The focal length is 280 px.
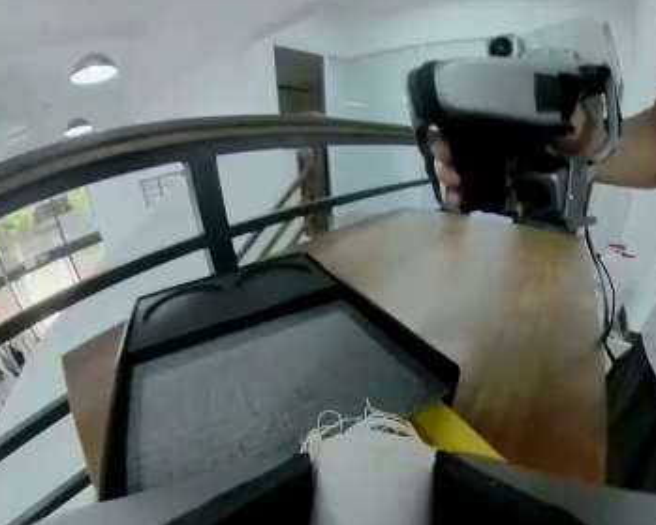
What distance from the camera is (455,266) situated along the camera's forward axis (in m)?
0.451

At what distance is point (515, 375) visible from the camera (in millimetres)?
205

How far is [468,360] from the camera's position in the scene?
23.5 cm

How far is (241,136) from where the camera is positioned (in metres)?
0.541

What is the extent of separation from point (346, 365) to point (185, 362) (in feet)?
0.366

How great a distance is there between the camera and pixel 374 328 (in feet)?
0.655

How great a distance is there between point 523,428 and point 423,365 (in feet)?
0.333

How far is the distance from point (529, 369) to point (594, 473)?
112 mm

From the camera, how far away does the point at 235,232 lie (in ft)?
2.070

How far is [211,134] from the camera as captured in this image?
49.6 cm

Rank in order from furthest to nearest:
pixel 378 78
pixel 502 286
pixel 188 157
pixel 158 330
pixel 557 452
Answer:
1. pixel 378 78
2. pixel 188 157
3. pixel 502 286
4. pixel 158 330
5. pixel 557 452

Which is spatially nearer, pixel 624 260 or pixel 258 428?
pixel 258 428

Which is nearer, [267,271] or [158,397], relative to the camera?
[158,397]

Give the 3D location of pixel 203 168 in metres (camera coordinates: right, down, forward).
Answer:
(-0.246, -0.191, 0.559)

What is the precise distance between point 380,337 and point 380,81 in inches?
214.06

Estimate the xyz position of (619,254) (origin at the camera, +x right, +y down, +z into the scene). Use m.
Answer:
(1.641, -0.130, 1.152)

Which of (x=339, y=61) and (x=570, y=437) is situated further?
(x=339, y=61)

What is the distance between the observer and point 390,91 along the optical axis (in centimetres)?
450.7

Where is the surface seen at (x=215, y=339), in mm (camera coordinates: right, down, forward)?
(-85, 55, 203)

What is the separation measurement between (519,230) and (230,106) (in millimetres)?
4461

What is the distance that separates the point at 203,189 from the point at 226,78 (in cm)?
430.6

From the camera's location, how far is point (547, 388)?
0.182m

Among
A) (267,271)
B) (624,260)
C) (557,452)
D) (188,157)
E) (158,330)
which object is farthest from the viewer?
(624,260)
